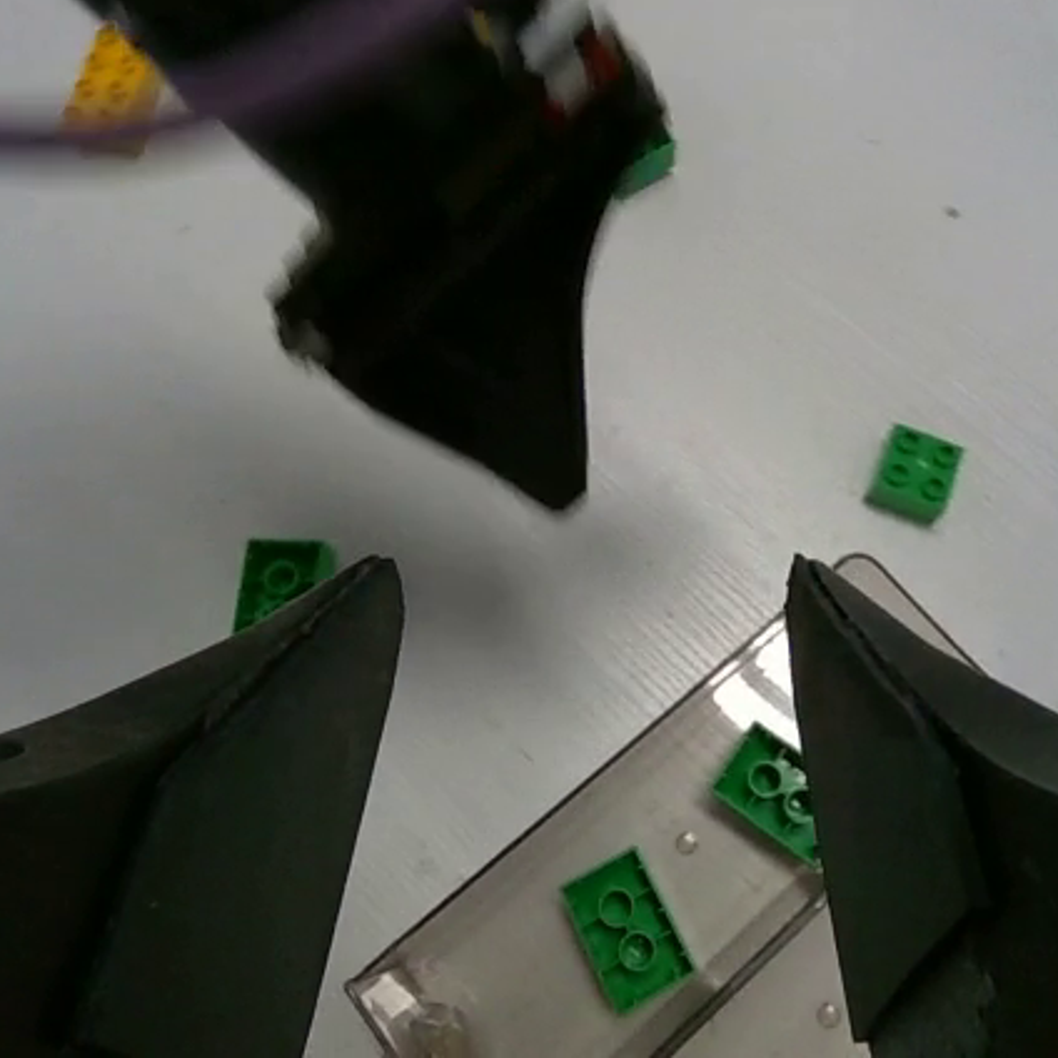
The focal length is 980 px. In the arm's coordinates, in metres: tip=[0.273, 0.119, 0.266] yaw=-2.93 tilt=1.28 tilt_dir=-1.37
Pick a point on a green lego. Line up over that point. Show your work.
Green lego: pixel (620, 919)
Spot straight below the gripper: (611, 762)
Offset right in the image ≈ 0.004 m
Offset up in the image ≈ -0.056 m
Image right, in the arm's axes = (cos(yaw), sin(yaw)) = (cos(-2.93), sin(-2.93)) = (-0.978, -0.210)
Image up, in the arm's axes = (-sin(yaw), cos(yaw)) = (0.210, -0.978)
Move = offset right × image right + offset up × image up = 0.004 × (-0.978, -0.210) + (-0.056) × (0.210, -0.978) = (-0.016, 0.054) m
New position = tip + move = (0.273, 0.119) + (-0.016, 0.054) = (0.257, 0.173) m
Length of the move = √((-0.016)² + 0.054²) = 0.056 m
Lined up to begin with (within 0.02 m)? 0.056 ≥ 0.02, so no
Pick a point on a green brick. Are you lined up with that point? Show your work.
Green brick: pixel (759, 784)
Spot straight below the gripper: (611, 762)
Offset right in the image ≈ 0.056 m
Offset up in the image ≈ -0.009 m
Image right, in the arm's axes = (cos(yaw), sin(yaw)) = (cos(-2.93), sin(-2.93)) = (-0.978, -0.210)
Image up, in the arm's axes = (-sin(yaw), cos(yaw)) = (0.210, -0.978)
Move = offset right × image right + offset up × image up = 0.056 × (-0.978, -0.210) + (-0.009) × (0.210, -0.978) = (-0.057, -0.003) m
New position = tip + move = (0.273, 0.119) + (-0.057, -0.003) = (0.216, 0.116) m
Length of the move = √((-0.057)² + (-0.003)²) = 0.057 m
Lined up (within 0.02 m)? 0.057 ≥ 0.02, so no
